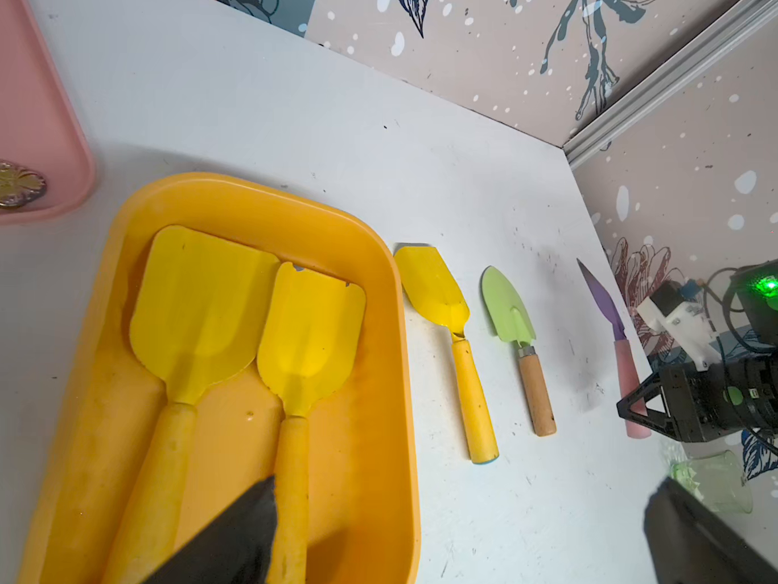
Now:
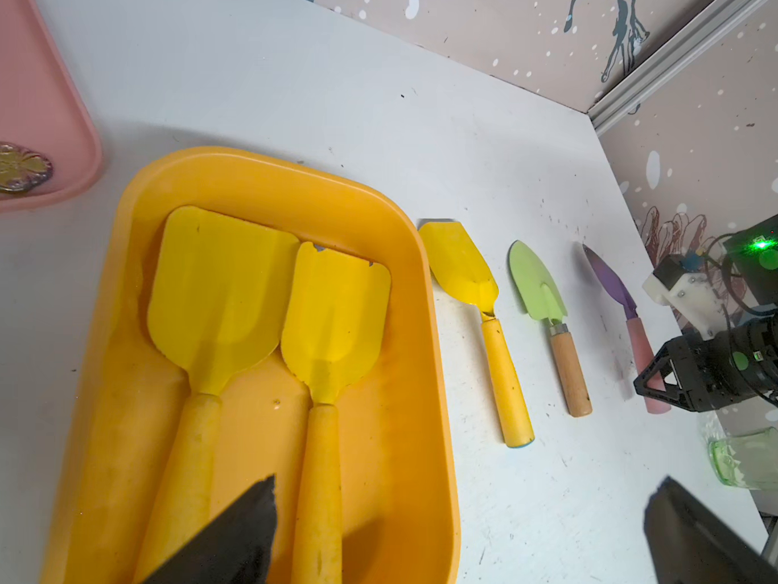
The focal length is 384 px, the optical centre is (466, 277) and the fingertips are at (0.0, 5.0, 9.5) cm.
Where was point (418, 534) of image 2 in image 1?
[380, 545]
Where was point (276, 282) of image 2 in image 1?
[255, 299]
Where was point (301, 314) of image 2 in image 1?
[278, 330]
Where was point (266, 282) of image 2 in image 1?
[246, 299]
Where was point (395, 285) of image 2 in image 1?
[370, 305]
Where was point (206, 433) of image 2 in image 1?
[180, 441]
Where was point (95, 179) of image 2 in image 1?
[86, 197]
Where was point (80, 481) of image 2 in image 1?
[61, 480]
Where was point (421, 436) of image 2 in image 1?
[387, 448]
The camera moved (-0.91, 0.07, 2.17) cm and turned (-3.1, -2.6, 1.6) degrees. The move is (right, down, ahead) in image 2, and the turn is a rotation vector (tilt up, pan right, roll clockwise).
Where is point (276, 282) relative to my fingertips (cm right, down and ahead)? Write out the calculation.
Same point in image 1: (255, 299)
Lens distortion: small
Without the rotation = (255, 299) rotated by (3.1, 2.6, -1.6) degrees = (278, 283)
Shift in x = 278 - 276 = 2 px, too small to triangulate
Estimated depth ≈ 24.7 cm
Right of the camera = (x - centre x) · depth / focal length = (276 - 466) · 24.7 / 384 = -12.2 cm
Down from the camera = (y - centre y) · depth / focal length = (282 - 277) · 24.7 / 384 = 0.3 cm
Offset = (right, down, depth) - fingertips = (-12.2, 0.3, 24.7) - (0.0, 5.0, 9.5) = (-12.2, -4.7, 15.2) cm
Is that point where the fingertips would close? no
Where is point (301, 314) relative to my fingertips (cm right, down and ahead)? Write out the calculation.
Same point in image 1: (278, 330)
Lens distortion: small
Without the rotation = (278, 330) rotated by (3.1, 2.6, -1.6) degrees = (301, 313)
Shift in y = 313 - 314 = -1 px, too small to triangulate
Estimated depth ≈ 24.7 cm
Right of the camera ≈ -10.6 cm
Down from the camera ≈ 2.2 cm
Offset = (right, down, depth) - fingertips = (-10.6, 2.2, 24.7) - (0.0, 5.0, 9.5) = (-10.6, -2.8, 15.2) cm
Is that point where the fingertips would close? no
